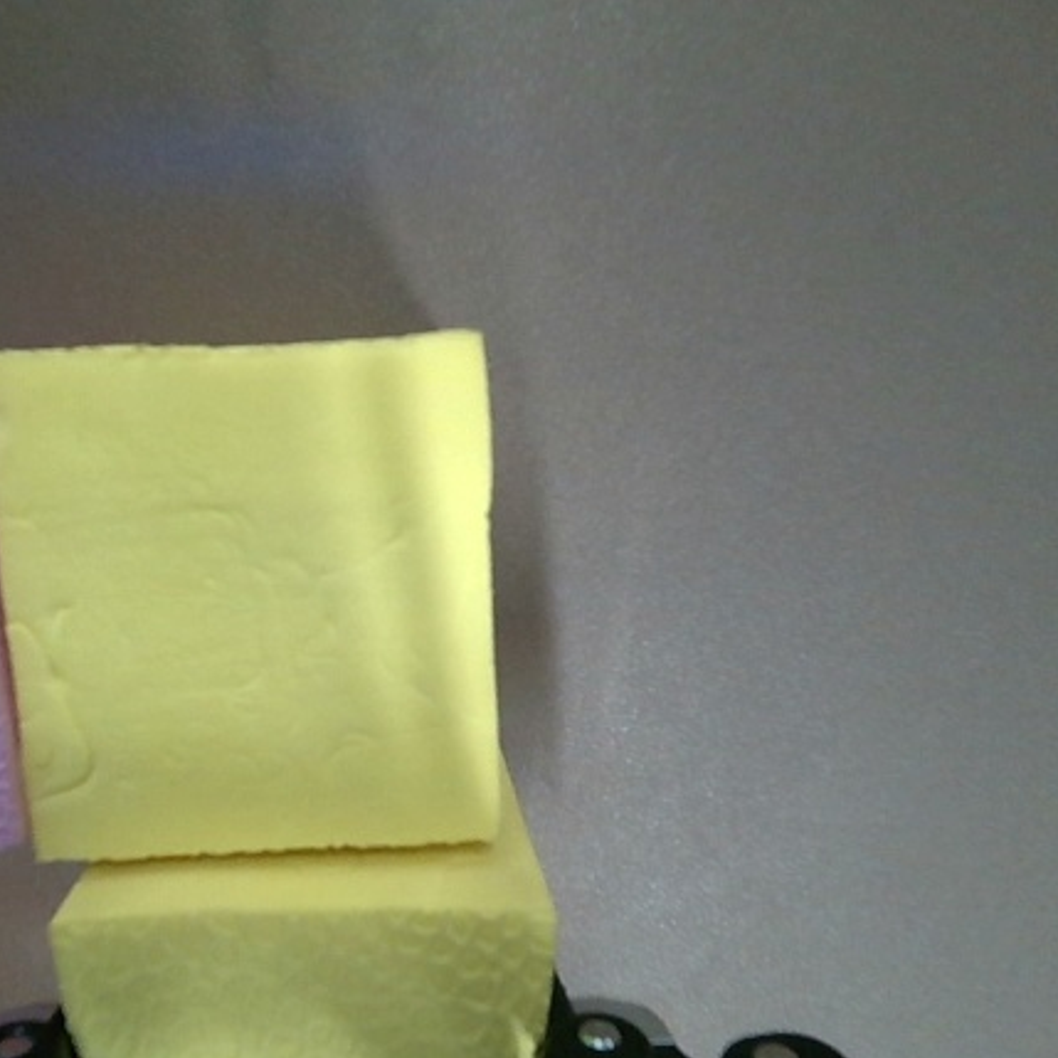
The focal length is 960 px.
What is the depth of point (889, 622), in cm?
17.6
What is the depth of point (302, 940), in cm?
10.9
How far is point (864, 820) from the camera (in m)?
0.184
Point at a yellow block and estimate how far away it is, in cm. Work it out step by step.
Pixel: (242, 533)
Edges: (230, 349), (253, 850)
Span in pixels = sqrt((253 - 230)^2 + (850 - 349)^2) = 502 px
True span: about 5.9 cm
Depth = focal length * true span / span in pixels = 960 * 5.9 / 502 = 11.3 cm
